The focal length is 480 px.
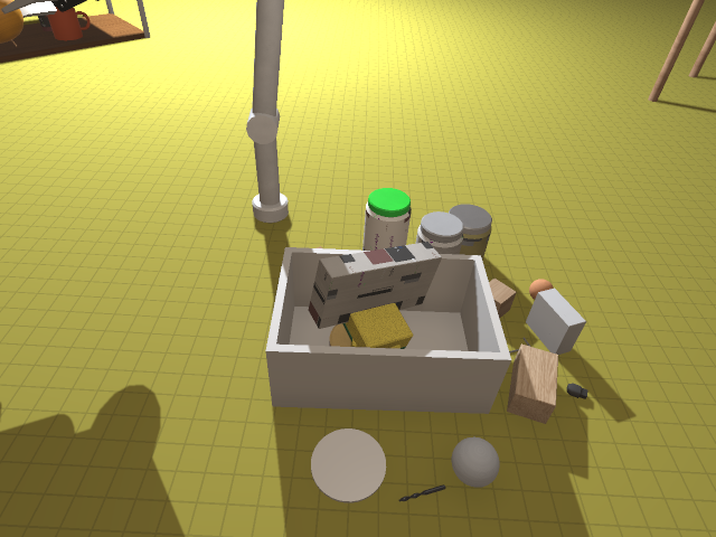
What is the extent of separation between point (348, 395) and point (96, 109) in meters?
1.159

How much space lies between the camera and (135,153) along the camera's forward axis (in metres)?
1.152

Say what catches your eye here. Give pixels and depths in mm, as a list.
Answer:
- ball (476,462): 557 mm
- box (555,321): 729 mm
- coaster (348,465): 596 mm

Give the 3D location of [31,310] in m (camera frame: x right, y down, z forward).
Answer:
(-0.520, 0.067, 0.764)

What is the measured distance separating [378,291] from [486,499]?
286mm

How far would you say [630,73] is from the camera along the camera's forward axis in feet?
5.866

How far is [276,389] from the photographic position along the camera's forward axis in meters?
0.631

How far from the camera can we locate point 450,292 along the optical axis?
2.541 ft

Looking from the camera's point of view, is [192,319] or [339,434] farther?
[192,319]

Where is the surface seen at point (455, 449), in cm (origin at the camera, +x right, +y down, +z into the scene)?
(11.9, 22.0, 58.2)

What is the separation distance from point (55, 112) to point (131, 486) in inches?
44.77

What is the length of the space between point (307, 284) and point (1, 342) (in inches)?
18.12

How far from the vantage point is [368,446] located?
616 millimetres

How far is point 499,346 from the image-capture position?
60.3 centimetres

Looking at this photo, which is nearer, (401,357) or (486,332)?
(401,357)

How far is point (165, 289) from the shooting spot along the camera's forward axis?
81.5cm

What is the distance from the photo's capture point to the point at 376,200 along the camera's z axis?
2.725 feet

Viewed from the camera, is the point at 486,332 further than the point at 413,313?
No
